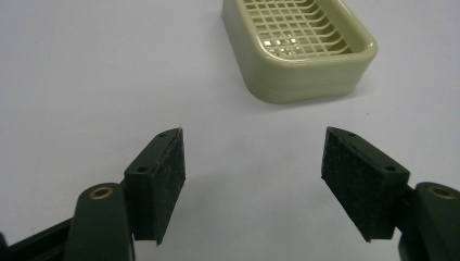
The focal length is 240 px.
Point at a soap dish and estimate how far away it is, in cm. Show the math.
Position in the image: (304, 46)
Edge pixels: (234, 51), (377, 51)
Span in the image = 377 - 234 = 143 px
Actual span ≈ 9.5 cm
Depth = focal length · actual span / span in the image = 240 · 9.5 / 143 = 15.9 cm
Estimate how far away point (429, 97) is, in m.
0.179
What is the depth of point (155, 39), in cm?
19.1
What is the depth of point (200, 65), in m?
0.178
